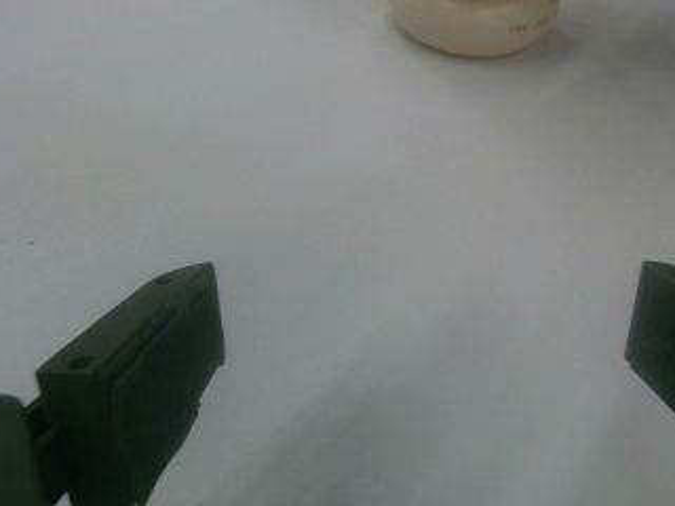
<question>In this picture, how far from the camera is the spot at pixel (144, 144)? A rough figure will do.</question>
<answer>around 216 mm</answer>
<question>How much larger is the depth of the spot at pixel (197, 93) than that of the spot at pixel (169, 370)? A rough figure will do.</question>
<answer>around 166 mm</answer>
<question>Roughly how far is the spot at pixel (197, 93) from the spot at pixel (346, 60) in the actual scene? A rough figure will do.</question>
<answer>around 84 mm</answer>
